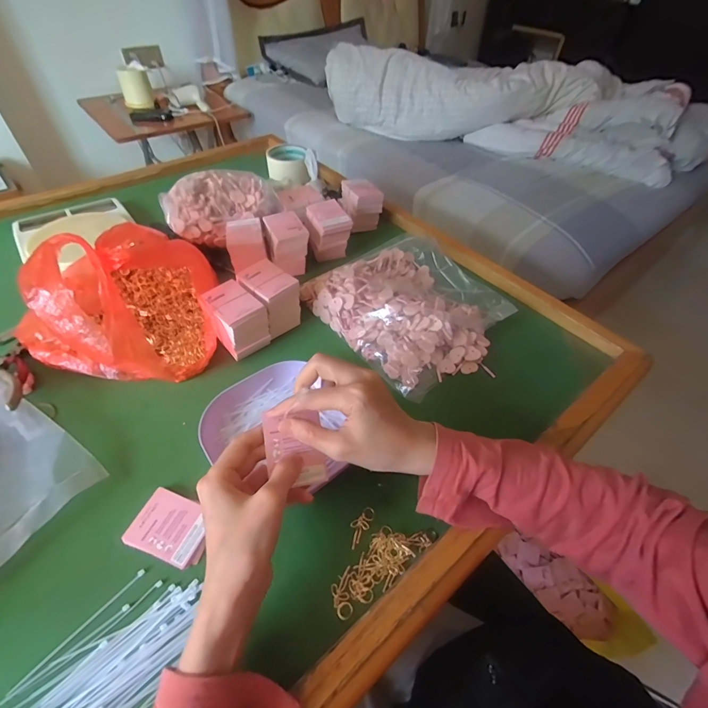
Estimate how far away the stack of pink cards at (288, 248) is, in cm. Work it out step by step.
Edges: (282, 211), (297, 276)
Real size ≈ 10.0 cm
Size in the image = sqrt((297 - 282)^2 + (276 - 211)^2) = 67 px
Focal length ≈ 370 px
Depth = focal length * real size / size in the image = 370 * 10.0 / 67 = 55.2 cm
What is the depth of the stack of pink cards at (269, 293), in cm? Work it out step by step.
Edges: (255, 263), (294, 327)
Real size ≈ 9.7 cm
Size in the image = sqrt((294 - 255)^2 + (327 - 263)^2) = 75 px
Depth = focal length * real size / size in the image = 370 * 9.7 / 75 = 47.9 cm
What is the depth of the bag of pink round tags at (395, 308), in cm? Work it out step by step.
Edges: (357, 257), (494, 377)
Real size ≈ 24.2 cm
Size in the image = sqrt((494 - 357)^2 + (377 - 257)^2) = 182 px
Depth = focal length * real size / size in the image = 370 * 24.2 / 182 = 49.2 cm
